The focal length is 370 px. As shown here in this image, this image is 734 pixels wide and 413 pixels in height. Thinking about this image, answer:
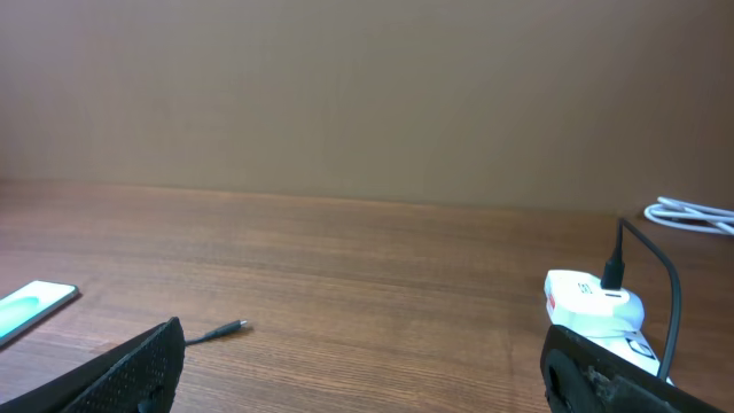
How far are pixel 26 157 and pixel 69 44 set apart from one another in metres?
0.29

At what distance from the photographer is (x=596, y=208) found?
0.58m

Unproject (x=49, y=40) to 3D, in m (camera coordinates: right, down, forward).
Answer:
(-0.546, -0.287, 0.641)

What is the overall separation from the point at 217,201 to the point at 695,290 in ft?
2.24

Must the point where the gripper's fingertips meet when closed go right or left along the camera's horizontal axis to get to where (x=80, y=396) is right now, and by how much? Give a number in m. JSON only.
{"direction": "left", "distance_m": 0.047}

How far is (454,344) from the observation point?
1.123 ft

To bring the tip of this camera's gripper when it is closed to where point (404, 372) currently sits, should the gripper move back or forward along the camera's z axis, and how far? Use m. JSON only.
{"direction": "forward", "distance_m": 0.220}

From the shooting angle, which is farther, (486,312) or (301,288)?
(301,288)

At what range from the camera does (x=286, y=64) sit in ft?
1.91

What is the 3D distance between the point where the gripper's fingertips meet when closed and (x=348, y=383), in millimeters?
239

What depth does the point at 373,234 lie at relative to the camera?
0.54 meters

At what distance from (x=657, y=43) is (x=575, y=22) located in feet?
0.35

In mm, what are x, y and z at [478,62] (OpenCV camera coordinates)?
(165, -204, 529)

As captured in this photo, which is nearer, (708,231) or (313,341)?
(313,341)

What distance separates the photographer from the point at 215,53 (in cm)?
59.7

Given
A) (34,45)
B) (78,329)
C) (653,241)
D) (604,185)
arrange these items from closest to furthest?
1. (78,329)
2. (653,241)
3. (604,185)
4. (34,45)

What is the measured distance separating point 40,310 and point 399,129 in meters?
0.50

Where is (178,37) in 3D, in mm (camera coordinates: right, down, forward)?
(-299, -272, 596)

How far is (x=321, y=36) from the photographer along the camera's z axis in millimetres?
554

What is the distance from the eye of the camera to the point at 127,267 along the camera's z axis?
1.538 feet

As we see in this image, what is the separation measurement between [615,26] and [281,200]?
1.805 ft

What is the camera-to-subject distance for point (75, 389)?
0.06m

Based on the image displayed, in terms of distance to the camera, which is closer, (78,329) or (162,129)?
(78,329)

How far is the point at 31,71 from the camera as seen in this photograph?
0.68 meters

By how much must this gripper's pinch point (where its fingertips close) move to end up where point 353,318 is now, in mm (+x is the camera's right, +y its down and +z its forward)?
(-10, 80, 283)

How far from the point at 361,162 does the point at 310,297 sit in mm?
285

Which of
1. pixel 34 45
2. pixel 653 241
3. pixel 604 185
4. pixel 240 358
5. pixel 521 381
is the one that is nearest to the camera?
pixel 521 381
